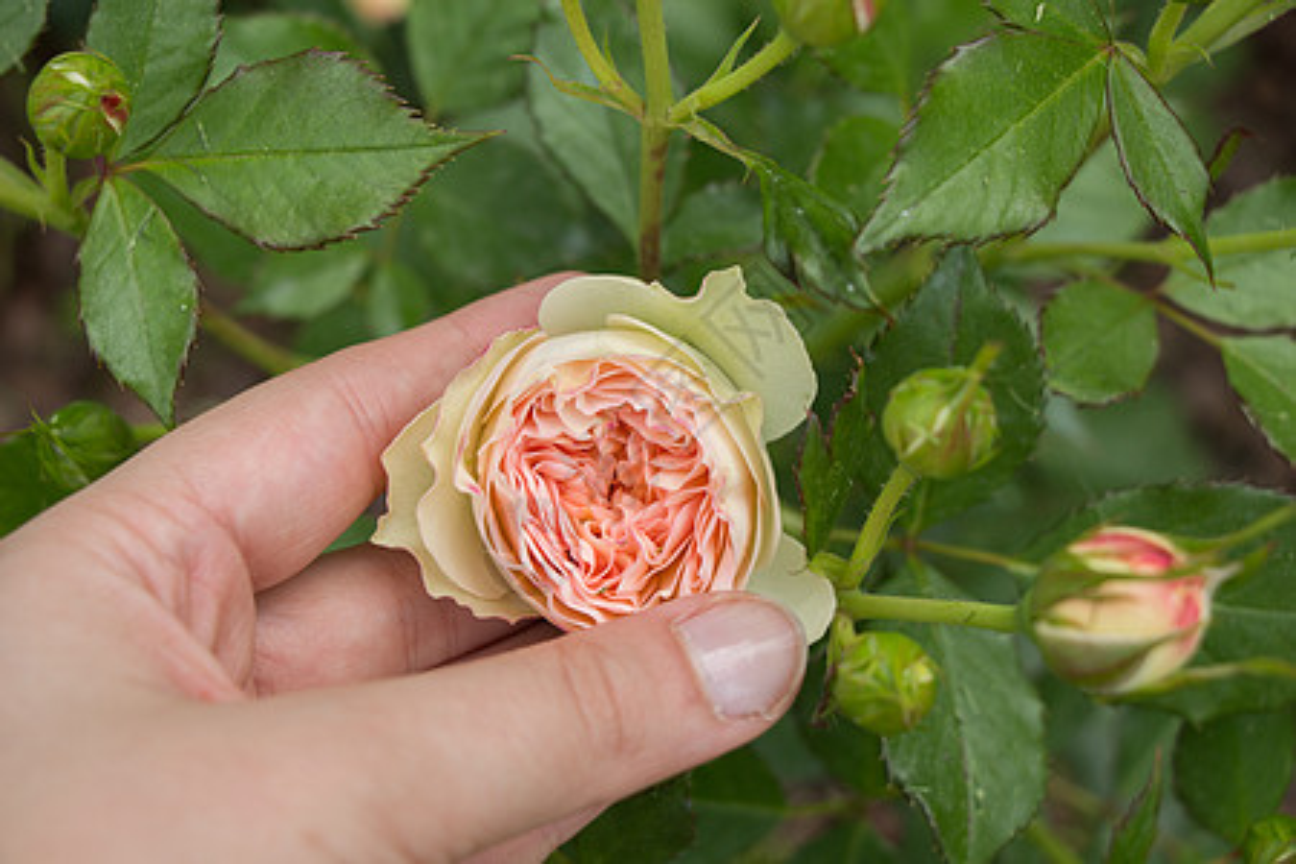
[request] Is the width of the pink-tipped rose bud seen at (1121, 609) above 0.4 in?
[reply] yes
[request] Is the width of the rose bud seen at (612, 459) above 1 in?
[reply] yes
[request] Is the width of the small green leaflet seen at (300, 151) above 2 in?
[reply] no
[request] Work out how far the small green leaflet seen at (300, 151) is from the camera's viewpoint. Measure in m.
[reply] 0.314 m
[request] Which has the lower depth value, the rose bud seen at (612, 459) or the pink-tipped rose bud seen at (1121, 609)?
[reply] the pink-tipped rose bud
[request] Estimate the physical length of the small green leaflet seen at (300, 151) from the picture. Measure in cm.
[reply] 5.5 cm
